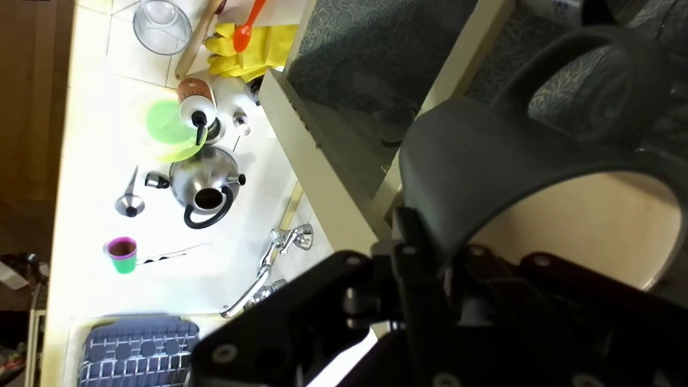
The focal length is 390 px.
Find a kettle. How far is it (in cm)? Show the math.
Position in the image: (206, 179)
Endpoints: (178, 201), (238, 169)
Size in the image = √((238 - 178)² + (201 - 169)²) = 68 px
Real size ≈ 18.1 cm
Depth = focal length · real size / size in the image = 390 · 18.1 / 68 = 103.8 cm
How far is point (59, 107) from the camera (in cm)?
153.8
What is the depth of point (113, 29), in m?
0.726
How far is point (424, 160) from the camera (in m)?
0.168
